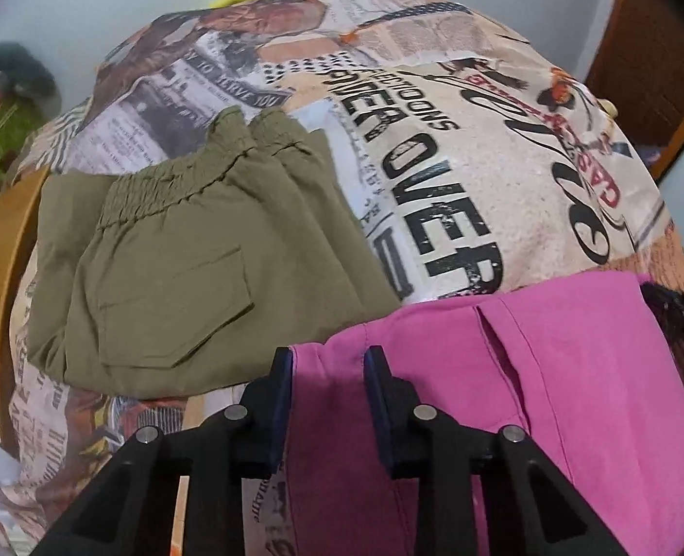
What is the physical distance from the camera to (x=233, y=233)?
16.7 cm

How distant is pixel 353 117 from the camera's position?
0.691 feet

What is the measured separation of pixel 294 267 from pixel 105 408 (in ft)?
0.55

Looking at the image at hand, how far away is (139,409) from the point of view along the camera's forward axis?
151 millimetres

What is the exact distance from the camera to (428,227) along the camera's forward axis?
0.495 ft

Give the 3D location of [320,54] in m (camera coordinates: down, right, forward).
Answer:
(-0.295, -0.024, 0.313)

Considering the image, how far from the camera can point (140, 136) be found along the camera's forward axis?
0.816 feet

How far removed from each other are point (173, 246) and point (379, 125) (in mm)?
166

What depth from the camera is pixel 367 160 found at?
19.6 cm

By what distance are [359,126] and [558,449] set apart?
0.760ft

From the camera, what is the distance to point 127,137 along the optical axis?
0.799ft

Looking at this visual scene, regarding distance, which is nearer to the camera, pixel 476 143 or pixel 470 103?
pixel 476 143

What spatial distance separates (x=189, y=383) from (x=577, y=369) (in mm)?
191

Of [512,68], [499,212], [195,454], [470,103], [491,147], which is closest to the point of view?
[195,454]

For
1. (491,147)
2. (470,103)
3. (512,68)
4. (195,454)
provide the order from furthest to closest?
(512,68), (470,103), (491,147), (195,454)

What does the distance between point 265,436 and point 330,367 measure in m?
0.04

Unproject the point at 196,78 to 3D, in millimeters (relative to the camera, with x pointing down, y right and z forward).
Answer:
(-259, -183, 288)

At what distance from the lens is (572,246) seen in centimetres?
15.1

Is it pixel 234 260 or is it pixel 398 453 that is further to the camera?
pixel 234 260

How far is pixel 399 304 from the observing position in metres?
0.14

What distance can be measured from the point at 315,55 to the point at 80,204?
327 millimetres

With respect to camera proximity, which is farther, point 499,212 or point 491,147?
point 491,147

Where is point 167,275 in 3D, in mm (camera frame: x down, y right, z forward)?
(-2, -106, 160)
